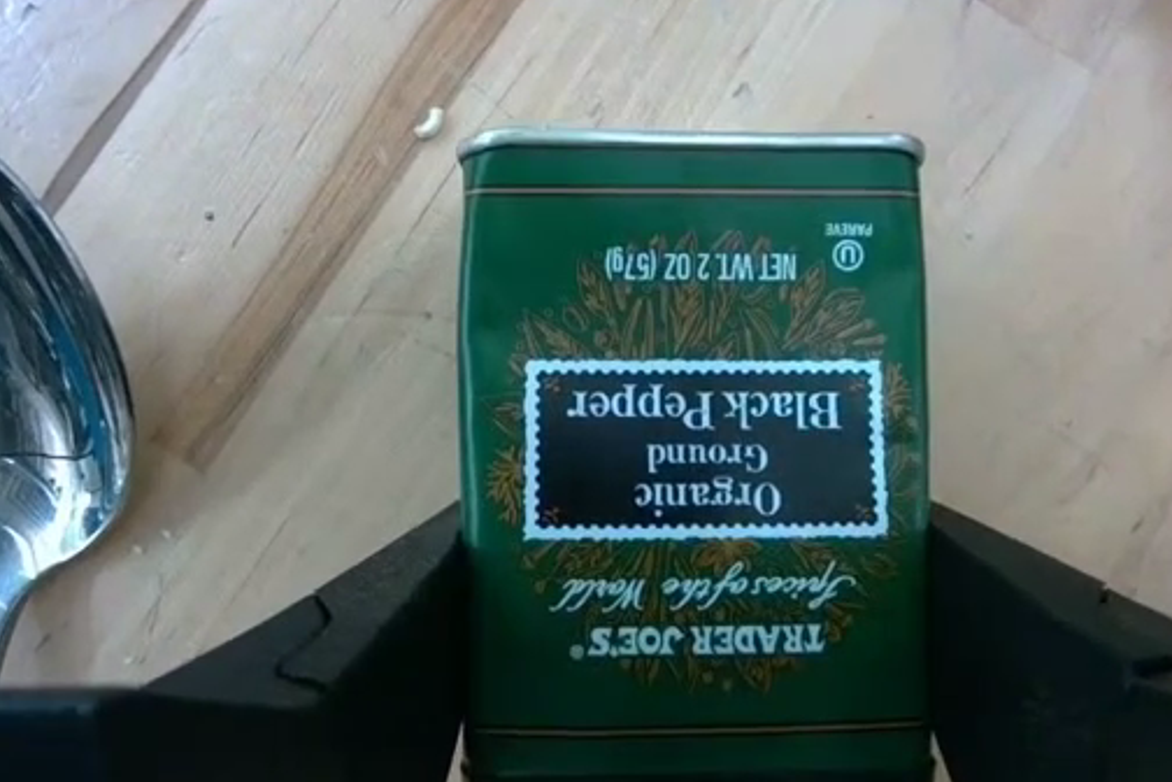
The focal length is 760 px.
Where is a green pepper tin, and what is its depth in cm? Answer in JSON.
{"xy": [691, 438], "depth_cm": 8.6}
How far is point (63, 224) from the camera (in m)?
0.12
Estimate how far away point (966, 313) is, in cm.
12.3
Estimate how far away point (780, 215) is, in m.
0.09
